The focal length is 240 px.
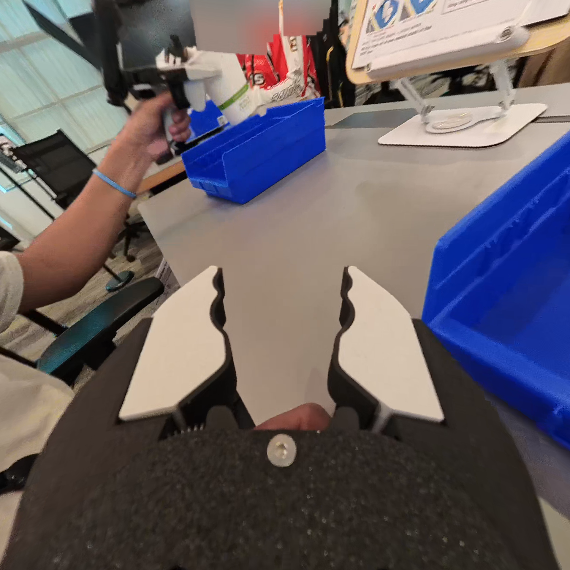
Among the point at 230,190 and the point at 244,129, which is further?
the point at 244,129

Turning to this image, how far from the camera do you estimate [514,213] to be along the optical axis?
148 millimetres

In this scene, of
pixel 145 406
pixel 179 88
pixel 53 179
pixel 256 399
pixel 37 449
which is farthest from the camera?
pixel 53 179

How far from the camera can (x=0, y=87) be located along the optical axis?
323.6 centimetres

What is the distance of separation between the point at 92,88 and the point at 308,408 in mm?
5583

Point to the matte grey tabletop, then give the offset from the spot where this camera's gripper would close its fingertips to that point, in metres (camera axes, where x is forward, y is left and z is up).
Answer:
(308, 215), offset (0.242, -0.039, 0.102)

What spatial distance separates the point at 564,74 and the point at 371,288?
1.81 metres

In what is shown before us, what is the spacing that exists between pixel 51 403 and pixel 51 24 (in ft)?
4.51

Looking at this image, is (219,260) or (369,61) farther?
(369,61)

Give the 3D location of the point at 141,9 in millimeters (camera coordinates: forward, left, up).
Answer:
(2771, 1660, 3197)

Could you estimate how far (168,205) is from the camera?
25.63 inches

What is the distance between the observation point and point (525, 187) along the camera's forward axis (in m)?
0.14

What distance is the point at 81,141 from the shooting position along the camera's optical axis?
3.89 metres

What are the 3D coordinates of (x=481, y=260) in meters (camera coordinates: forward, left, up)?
(0.148, -0.122, 0.015)

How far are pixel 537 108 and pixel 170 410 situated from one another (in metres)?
0.65

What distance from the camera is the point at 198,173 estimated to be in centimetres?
59.8

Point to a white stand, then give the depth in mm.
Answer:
(462, 126), 423 mm

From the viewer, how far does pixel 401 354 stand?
0.08m

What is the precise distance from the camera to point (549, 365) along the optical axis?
0.15 m
